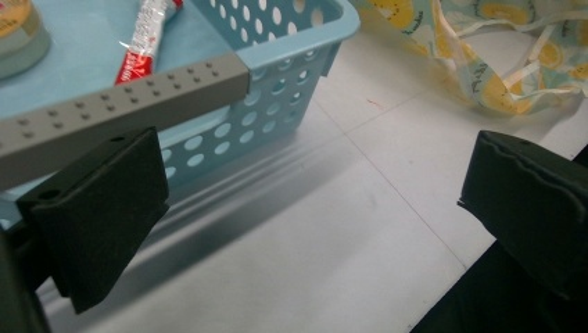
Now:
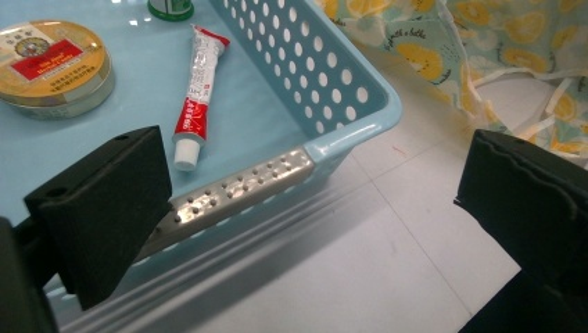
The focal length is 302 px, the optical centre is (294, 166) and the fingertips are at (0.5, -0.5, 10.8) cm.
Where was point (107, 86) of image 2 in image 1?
[38, 46]
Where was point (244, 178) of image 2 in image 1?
[156, 82]
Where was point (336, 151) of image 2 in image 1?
[279, 59]
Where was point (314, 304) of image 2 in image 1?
[282, 265]
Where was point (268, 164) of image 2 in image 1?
[188, 69]
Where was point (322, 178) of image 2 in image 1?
[285, 128]
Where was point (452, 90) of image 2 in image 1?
[428, 38]
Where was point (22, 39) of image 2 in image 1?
out of view
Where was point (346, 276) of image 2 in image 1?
[319, 234]
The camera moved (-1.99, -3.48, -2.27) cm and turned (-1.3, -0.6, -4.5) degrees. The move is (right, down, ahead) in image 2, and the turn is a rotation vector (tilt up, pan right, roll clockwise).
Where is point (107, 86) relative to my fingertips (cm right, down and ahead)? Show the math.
Match in image 1: (38, 46)
Lens distortion: small
Corrected for the turn = (38, 46) rotated by (1.3, 0.6, 4.5) degrees = (51, 19)
Disparity in y = 19 - 86 = -67 px
Pixels from centre = 19 - 166 = -147 px
Depth = (focal length * move down - pixels from centre * move ahead) / disparity = (302 * (-3.48) - (-147) * (-2.27)) / (-67) = (-1050.96 - 333.69) / (-67) = -1384.65 / (-67) = 20.7 cm
Right of the camera ≈ -13.0 cm
Down from the camera ≈ -5.5 cm
Offset = (right, down, depth) - fingertips = (-13.0, -5.5, 20.7) - (0.5, -0.5, 10.8) = (-13.5, -5.0, 9.9) cm
Between the fingers? no
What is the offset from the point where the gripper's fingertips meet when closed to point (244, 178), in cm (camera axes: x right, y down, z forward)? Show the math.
Match in image 1: (156, 82)
Lens distortion: small
Corrected for the turn = (156, 82) rotated by (1.3, 0.6, 4.5) degrees = (166, 64)
Disparity in y = 64 - 178 = -114 px
Pixels from centre = 64 - 166 = -102 px
Depth = (focal length * move down - pixels from centre * move ahead) / disparity = (302 * (-3.48) - (-102) * (-2.27)) / (-114) = (-1050.96 - 231.54) / (-114) = -1282.5 / (-114) = 11.2 cm
Right of the camera = (x - centre x) * depth / focal length = (244 - 294) * 11.2 / 302 = -1.9 cm
Down from the camera = (y - centre y) * depth / focal length = (178 - 166) * 11.2 / 302 = 0.4 cm
Offset = (right, down, depth) - fingertips = (-1.9, 0.4, 11.2) - (0.5, -0.5, 10.8) = (-2.4, 0.9, 0.4) cm
Between the fingers? maybe
